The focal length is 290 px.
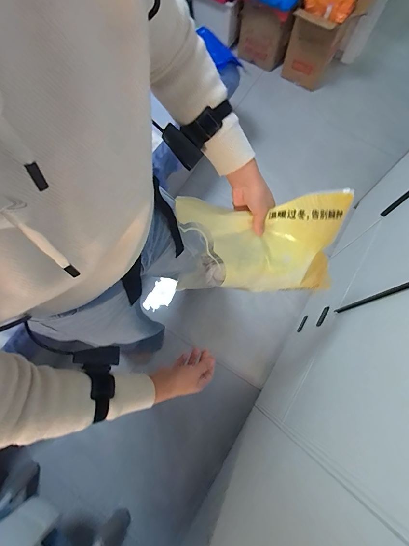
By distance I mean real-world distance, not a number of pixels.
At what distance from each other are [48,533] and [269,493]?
0.647 m

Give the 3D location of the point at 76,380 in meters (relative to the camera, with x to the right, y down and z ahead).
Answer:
(-0.180, 0.152, 0.408)

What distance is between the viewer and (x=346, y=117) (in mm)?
1945

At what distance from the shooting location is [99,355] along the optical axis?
45.5cm

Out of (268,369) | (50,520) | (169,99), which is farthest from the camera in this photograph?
(268,369)

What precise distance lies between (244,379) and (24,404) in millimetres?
1101

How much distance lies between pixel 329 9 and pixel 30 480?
2482 millimetres

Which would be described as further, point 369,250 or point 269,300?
point 269,300

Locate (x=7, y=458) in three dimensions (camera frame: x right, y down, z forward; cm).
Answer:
(-82.6, 78.0, 121.5)

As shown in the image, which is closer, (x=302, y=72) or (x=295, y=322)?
(x=295, y=322)

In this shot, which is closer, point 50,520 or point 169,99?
point 169,99

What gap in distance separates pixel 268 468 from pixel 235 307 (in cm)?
68.9

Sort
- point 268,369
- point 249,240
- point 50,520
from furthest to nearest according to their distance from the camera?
1. point 268,369
2. point 50,520
3. point 249,240

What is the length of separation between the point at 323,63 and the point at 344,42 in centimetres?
30.8

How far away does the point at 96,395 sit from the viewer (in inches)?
16.19

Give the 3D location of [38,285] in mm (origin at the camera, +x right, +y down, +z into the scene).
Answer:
(-144, 11, 252)

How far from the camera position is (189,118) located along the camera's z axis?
43.4cm

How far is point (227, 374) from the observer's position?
134.8 centimetres

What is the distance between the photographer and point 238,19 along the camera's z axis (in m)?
1.654

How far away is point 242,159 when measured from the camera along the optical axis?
456 mm

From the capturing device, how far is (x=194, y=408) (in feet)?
4.354

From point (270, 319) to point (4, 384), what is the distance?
46.81 inches

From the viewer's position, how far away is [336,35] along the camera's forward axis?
1.441 metres
